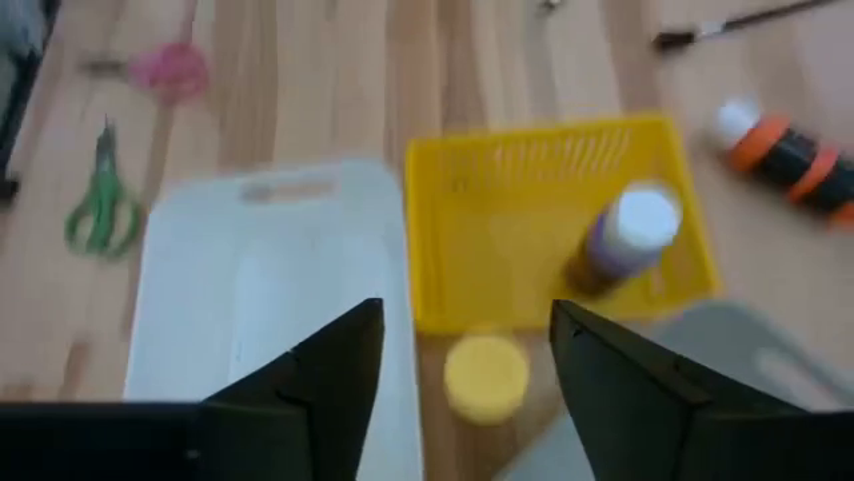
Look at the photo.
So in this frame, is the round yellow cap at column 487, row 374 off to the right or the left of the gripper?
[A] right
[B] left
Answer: [A] right
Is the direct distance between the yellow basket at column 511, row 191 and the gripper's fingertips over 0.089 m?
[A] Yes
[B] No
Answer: [A] Yes
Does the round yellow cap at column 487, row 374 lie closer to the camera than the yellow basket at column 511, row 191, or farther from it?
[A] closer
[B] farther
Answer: [A] closer
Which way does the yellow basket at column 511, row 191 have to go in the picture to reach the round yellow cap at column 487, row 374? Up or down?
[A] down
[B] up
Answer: [A] down
